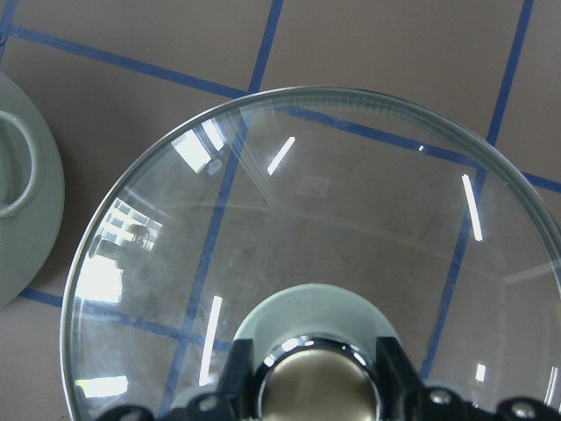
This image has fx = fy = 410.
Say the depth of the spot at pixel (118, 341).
About 18.8 cm

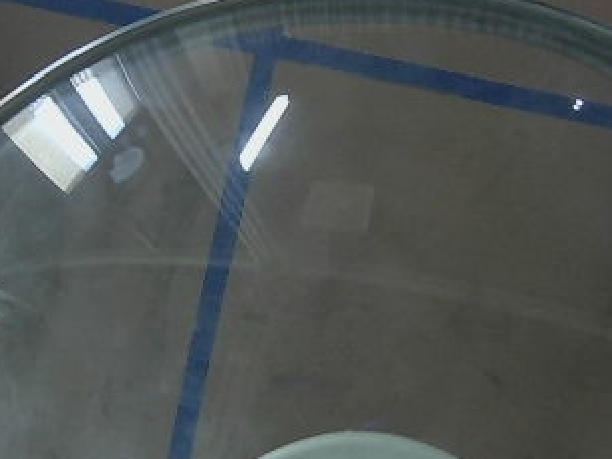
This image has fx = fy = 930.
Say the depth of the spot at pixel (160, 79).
About 22.9 cm

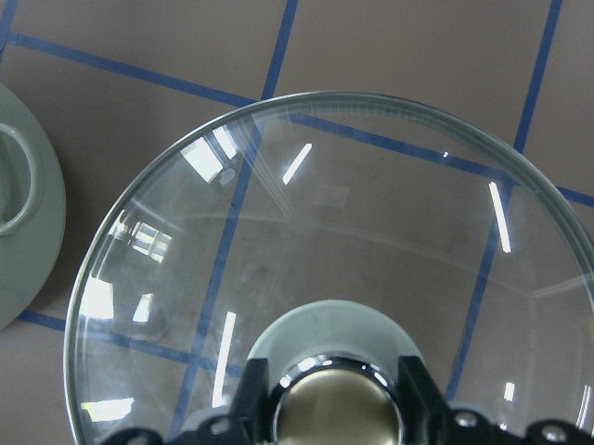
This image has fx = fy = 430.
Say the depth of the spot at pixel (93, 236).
About 38.3 cm

